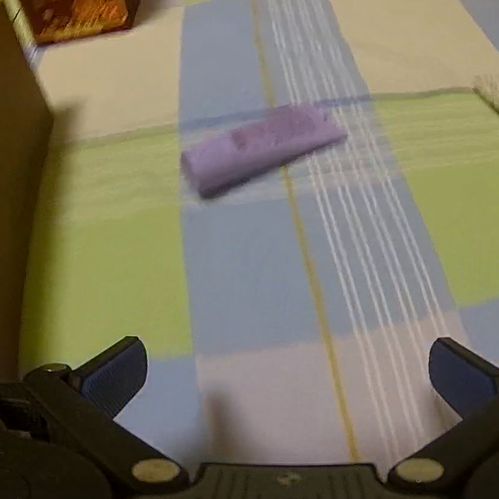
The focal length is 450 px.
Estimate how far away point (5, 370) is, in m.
0.21
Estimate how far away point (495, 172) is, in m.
0.30
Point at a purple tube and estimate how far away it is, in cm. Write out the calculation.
Position in the image: (229, 159)
Edge pixels: (251, 122), (271, 168)
Size in pixels = √((271 - 251)² + (168 - 122)²) = 50 px
True size ≈ 3.3 cm
Depth = focal length × true size / size in pixels = 450 × 3.3 / 50 = 29.7 cm
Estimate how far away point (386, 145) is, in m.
0.31
